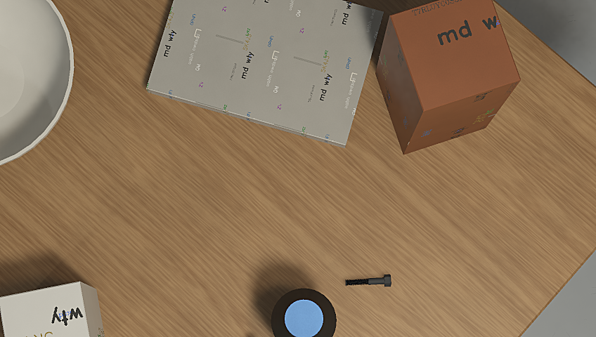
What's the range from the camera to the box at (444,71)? Looking through the camera, the box at (444,71) is about 105.1 cm away.
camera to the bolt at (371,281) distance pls The bolt at (371,281) is at a depth of 122.2 cm.
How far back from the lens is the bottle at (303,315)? The range from the camera to the bottle at (303,315) is 110.4 cm.
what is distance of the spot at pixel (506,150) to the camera In this image, the depth of the spot at pixel (506,150) is roughly 124.7 cm.
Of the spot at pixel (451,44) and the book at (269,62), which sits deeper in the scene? Of the spot at pixel (451,44) and the book at (269,62), the one farther from the camera is the book at (269,62).
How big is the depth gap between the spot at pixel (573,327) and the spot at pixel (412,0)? Relative to the spot at pixel (412,0), the spot at pixel (573,327) is further back by 70.2 cm.
